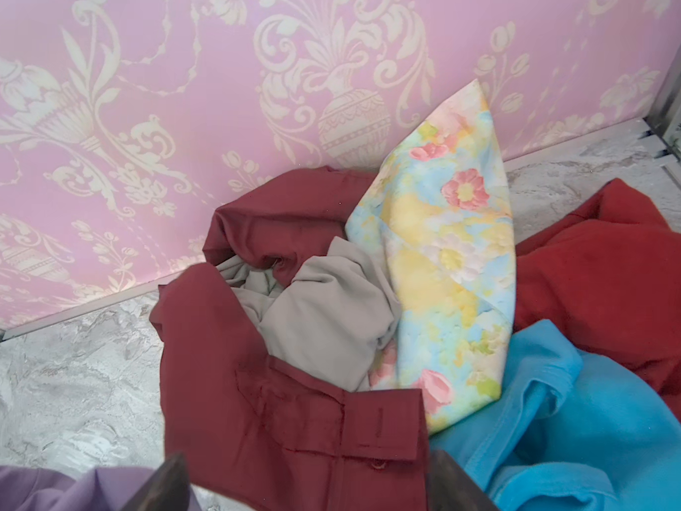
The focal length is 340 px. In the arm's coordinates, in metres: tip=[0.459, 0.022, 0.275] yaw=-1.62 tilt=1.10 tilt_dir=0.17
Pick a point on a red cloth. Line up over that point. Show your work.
Red cloth: at (651, 299)
Where the gripper would land: (400, 494)
Offset right in the image: about 0.176 m
Offset up in the image: about 0.096 m
Image right, in the arm's axes = (cos(yaw), sin(yaw)) = (cos(-1.62), sin(-1.62)) = (-0.049, -0.999)
Image up, in the arm's axes = (-sin(yaw), cos(yaw)) = (0.999, -0.049)
Move = offset right * image right + offset up * image up = 0.176 * (-0.049, -0.999) + 0.096 * (0.999, -0.049) = (0.087, -0.181) m
Goal = tip + move = (0.459, 0.022) + (0.087, -0.181) = (0.546, -0.159) m
Distance to move = sqrt(0.087^2 + (-0.181)^2) = 0.201 m
Lined up before the move (within 0.02 m)? 0.201 >= 0.02, so no
